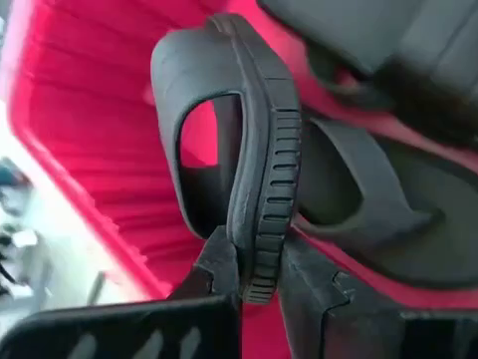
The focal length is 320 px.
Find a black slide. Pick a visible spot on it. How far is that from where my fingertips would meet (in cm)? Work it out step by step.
Where the fingertips would meet: at (262, 239), depth ≈ 11.0 cm
Black slide: at (407, 210), depth ≈ 24.0 cm
Ahead = object depth − fingertip depth = 24.0 − 11.0 = 13.0 cm
Right of the fingertips ≈ 12.1 cm
Down from the fingertips ≈ 0.2 cm
Distance = √(ahead² + right² + down²) = √(13.0² + 12.1² + 0.2²) = 17.8 cm
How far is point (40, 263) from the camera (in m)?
2.86
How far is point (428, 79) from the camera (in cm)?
19.9
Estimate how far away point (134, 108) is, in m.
0.38
